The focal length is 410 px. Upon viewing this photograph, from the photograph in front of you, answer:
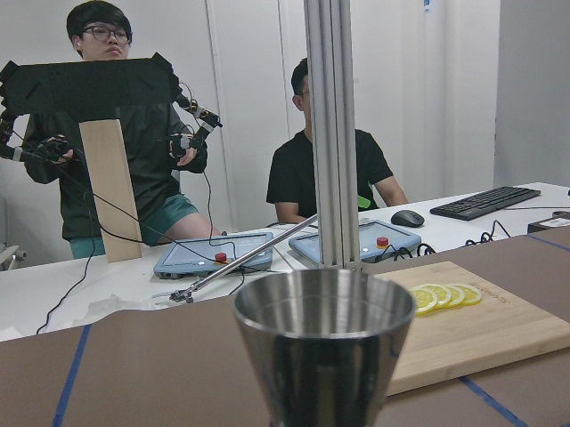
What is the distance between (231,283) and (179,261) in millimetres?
179

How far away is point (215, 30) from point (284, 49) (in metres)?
0.422

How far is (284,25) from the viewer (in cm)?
246.5

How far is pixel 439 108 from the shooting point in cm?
260.2

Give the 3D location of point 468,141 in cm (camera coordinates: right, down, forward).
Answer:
(108.7, -44.1, 246.6)

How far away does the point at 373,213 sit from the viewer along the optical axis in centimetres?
144.9

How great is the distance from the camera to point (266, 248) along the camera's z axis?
3.414 feet

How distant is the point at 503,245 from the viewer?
77.0 centimetres

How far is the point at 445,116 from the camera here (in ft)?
8.502

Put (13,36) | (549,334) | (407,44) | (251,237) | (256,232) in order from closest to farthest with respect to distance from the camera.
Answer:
1. (549,334)
2. (251,237)
3. (256,232)
4. (13,36)
5. (407,44)

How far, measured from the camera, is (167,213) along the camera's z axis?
5.016ft

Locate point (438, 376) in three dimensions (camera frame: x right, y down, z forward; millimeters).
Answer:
(154, 162, 417)

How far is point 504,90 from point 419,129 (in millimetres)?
615

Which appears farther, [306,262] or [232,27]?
[232,27]

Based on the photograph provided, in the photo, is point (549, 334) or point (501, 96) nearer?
point (549, 334)

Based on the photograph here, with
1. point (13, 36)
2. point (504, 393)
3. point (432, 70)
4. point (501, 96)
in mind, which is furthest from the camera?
point (432, 70)

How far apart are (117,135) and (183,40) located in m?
1.424

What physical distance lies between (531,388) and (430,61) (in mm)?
2457

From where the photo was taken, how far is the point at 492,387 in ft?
1.335

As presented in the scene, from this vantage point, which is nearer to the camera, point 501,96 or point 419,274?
point 419,274

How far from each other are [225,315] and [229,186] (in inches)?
79.22

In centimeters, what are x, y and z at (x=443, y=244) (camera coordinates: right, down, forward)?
(41.9, 7.6, 110.2)

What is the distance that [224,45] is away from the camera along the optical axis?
2.384 m
